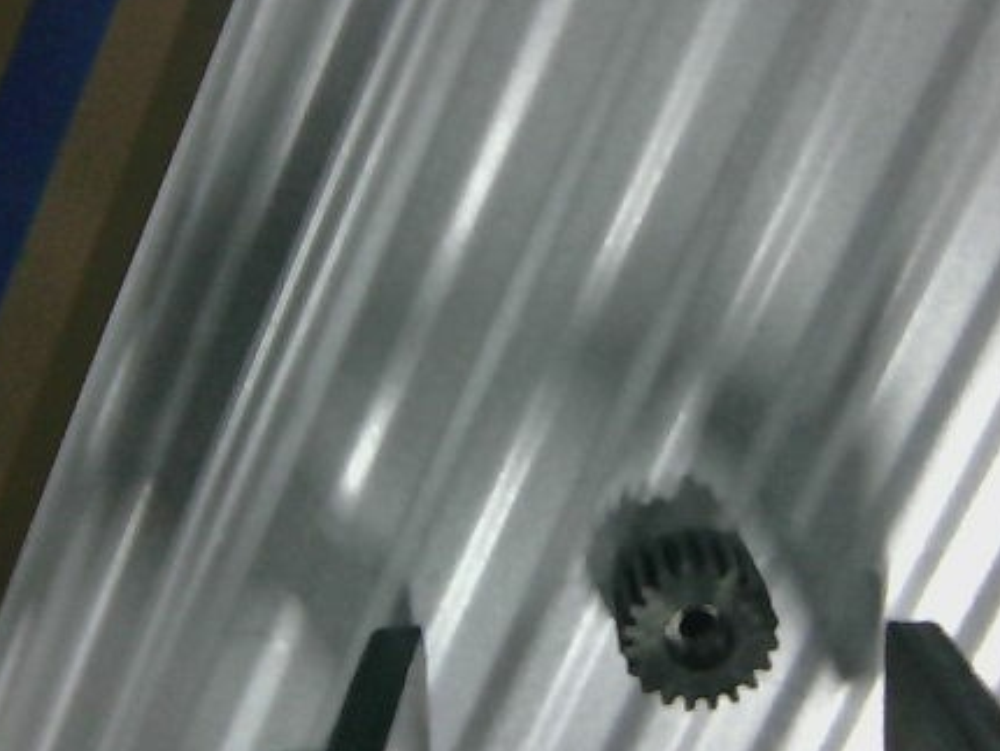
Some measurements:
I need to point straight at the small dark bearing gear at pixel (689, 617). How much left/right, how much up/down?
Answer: right: 5 millimetres, up: 12 millimetres
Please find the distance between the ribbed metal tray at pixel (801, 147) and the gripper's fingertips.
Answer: 80 millimetres
